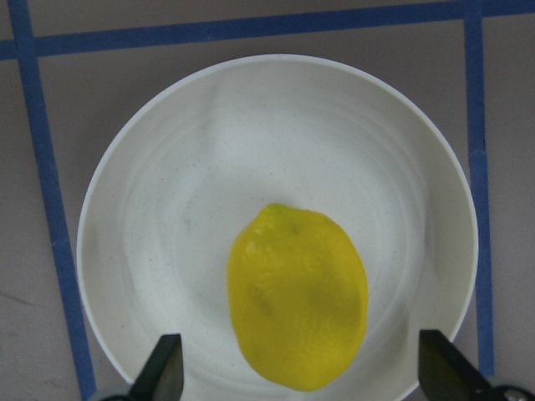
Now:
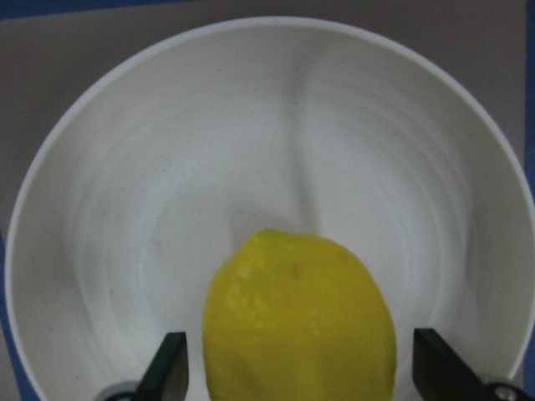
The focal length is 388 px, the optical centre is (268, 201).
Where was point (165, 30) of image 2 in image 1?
[196, 61]
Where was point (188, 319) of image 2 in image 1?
[209, 282]
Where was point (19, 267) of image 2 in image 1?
[86, 235]
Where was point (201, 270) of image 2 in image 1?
[220, 244]
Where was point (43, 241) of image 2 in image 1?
[104, 216]
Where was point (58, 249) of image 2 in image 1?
[113, 224]
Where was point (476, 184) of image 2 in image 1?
[428, 175]
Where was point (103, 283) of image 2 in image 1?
[144, 253]
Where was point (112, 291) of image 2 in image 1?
[151, 260]
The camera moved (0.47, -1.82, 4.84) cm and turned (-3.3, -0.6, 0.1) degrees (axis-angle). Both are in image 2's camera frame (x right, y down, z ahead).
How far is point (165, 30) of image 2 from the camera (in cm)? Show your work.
Match in image 1: (196, 61)
Lens distortion: small
With the camera's turn undone = (196, 61) rotated by (3.3, 0.6, -0.1) degrees = (198, 36)
Shift in x = 198 - 165 = 33 px
Pixels from centre = 198 - 268 = -70 px
Depth = (focal length * move right - pixels from centre * move ahead) / shift = (388 * 0.47 - (-70) * 4.84) / 33 = (182.36 - (-338.8)) / 33 = 521.16 / 33 = 15.8 cm
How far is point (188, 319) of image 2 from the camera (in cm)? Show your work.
Match in image 1: (209, 282)
Lens distortion: small
With the camera's turn undone = (209, 282) rotated by (3.3, 0.6, -0.1) degrees = (214, 259)
Shift in y = 259 - 319 = -60 px
Pixels from centre = 259 - 201 = 58 px
Depth = (focal length * move down - pixels from centre * move ahead) / shift = (388 * (-1.82) - 58 * 4.84) / (-60) = (-706.16 - 280.72) / (-60) = -986.88 / (-60) = 16.4 cm
